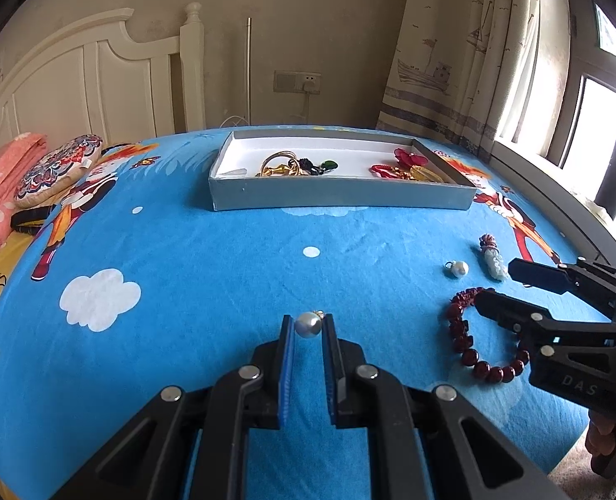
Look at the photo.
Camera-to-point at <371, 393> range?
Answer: Seen from the camera, the point at <371, 393> lies at a depth of 6.5 cm.
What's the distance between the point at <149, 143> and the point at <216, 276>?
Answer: From the point at <149, 143> to the point at <216, 276> it is 38.4 cm.
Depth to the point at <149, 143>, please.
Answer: In this image, the depth of the point at <149, 143> is roughly 38.3 cm.
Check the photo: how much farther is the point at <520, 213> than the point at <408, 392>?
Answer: From the camera, the point at <520, 213> is more distant than the point at <408, 392> by 23.3 cm.
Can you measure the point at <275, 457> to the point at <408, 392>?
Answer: The straight-line distance between the point at <275, 457> and the point at <408, 392> is 7.4 cm.
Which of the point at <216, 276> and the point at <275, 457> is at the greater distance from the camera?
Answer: Between the point at <216, 276> and the point at <275, 457>, the greater distance from the camera belongs to the point at <216, 276>.
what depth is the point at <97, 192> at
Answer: The photo places the point at <97, 192> at a depth of 26.0 cm.
